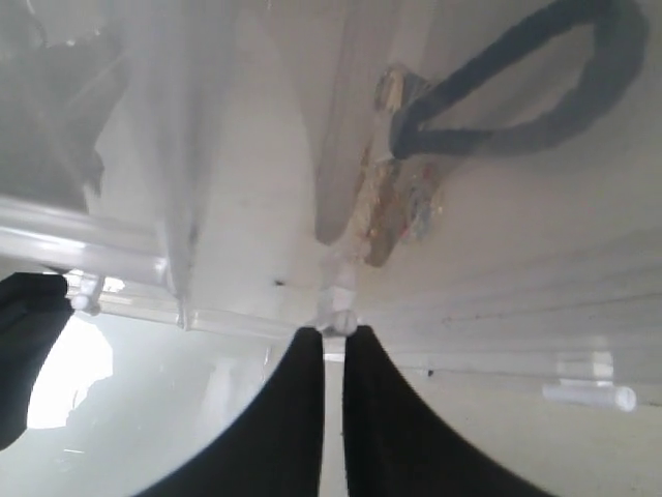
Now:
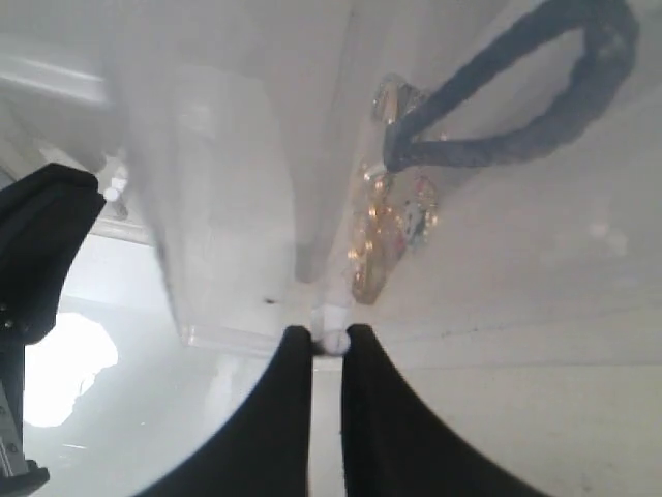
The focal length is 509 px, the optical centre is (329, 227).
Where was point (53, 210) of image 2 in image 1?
[18, 323]
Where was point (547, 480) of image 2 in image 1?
out of view
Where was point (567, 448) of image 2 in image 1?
out of view
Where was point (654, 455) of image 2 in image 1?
out of view
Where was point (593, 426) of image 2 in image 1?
out of view
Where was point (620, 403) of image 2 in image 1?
out of view
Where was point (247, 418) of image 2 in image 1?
on the gripper
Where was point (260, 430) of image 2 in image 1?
on the gripper
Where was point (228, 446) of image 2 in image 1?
on the gripper
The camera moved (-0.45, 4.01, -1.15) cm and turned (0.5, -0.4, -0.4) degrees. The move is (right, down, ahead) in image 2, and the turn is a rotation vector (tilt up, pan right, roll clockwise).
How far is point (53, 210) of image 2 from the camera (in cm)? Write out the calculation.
Match in image 1: (18, 323)
Lens distortion: small
Without the rotation = (18, 323) rotated by (-0.5, 0.4, 0.4) degrees = (22, 325)
Parallax in y = 325 − 210 = 115 px
Pixels from centre = 325 − 227 = 98 px
Depth = (focal length × move down − pixels from centre × move ahead) ÷ parallax = (509 × 4.01 − 98 × (-1.15)) ÷ 115 = (2041.09 − (-112.7)) ÷ 115 = 2153.79 ÷ 115 = 18.7 cm
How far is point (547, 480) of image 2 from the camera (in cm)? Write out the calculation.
Match in image 1: out of view, so can't triangulate
Depth ≈ 19.7 cm
